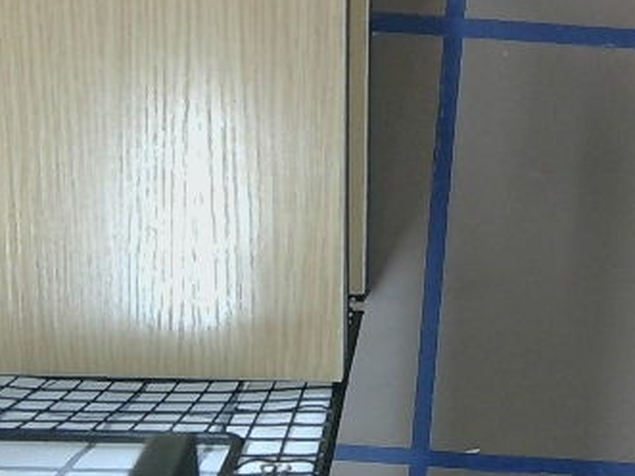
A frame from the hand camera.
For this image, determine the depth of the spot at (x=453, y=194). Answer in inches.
18.6

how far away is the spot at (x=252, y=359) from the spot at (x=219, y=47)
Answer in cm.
15.6

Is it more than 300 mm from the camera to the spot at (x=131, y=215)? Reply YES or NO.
YES

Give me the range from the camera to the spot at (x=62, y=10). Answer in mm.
404

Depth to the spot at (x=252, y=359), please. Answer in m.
0.457

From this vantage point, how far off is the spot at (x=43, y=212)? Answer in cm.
42.2

